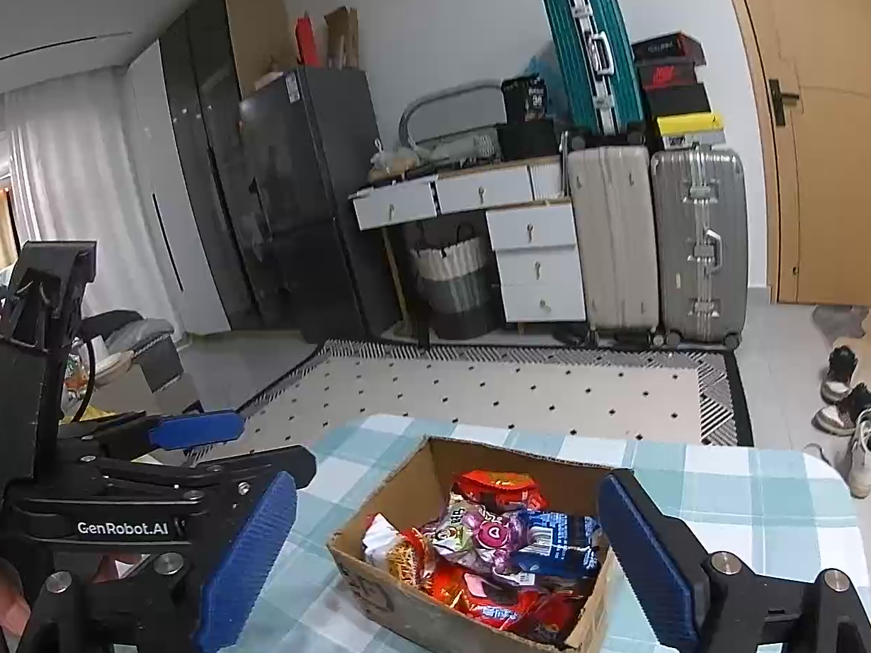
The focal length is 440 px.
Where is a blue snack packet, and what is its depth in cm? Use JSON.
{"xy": [562, 543], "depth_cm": 26.4}
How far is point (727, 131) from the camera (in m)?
1.389
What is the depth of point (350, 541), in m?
0.309
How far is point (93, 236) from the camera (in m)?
2.279
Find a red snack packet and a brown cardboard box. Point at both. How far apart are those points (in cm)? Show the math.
Red snack packet: at (503, 491), depth ≈ 31.0 cm
Brown cardboard box: at (413, 495), depth ≈ 38.4 cm
Difference in the image plane ≈ 7.7 cm
Depth difference = 38.4 − 31.0 = 7.4 cm
Distance = √(difference in the image plane² + depth difference²) = √(7.7² + 7.4²) = 10.7 cm
